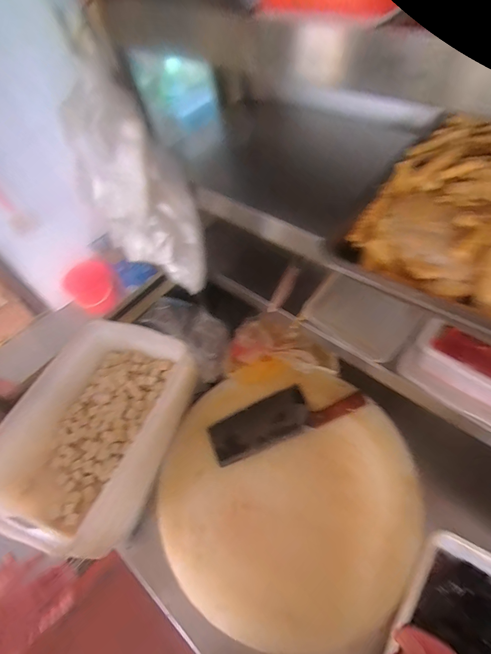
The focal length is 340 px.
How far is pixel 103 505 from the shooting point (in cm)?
50.7

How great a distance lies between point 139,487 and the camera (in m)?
0.57

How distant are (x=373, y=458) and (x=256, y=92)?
75.0cm

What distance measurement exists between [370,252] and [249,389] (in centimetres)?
41.9

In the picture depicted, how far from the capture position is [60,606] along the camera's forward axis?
543mm

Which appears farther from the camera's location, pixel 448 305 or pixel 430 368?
pixel 430 368

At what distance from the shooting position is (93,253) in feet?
6.29

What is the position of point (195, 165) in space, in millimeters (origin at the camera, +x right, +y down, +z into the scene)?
(-100, -322, 675)

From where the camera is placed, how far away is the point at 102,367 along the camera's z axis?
773 millimetres

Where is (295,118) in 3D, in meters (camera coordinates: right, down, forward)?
(0.116, -0.483, 0.785)

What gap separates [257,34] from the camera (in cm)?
61.4

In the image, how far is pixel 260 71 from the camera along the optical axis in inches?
26.00

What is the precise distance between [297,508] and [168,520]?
232 mm

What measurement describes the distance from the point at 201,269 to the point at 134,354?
9.66 inches

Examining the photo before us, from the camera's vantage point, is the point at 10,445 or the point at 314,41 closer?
the point at 10,445

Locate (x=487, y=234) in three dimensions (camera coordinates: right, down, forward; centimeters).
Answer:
(23.8, -9.1, 33.3)

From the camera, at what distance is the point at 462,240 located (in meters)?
0.34

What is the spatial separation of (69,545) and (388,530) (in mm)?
489

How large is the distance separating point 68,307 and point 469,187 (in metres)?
2.23

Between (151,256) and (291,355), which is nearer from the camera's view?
(151,256)

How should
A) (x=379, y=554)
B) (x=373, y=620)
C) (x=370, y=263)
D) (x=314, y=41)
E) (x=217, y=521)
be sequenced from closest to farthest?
(x=370, y=263), (x=373, y=620), (x=379, y=554), (x=217, y=521), (x=314, y=41)

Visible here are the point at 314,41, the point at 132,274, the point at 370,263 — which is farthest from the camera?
the point at 132,274

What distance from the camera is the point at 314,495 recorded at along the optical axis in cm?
61.4
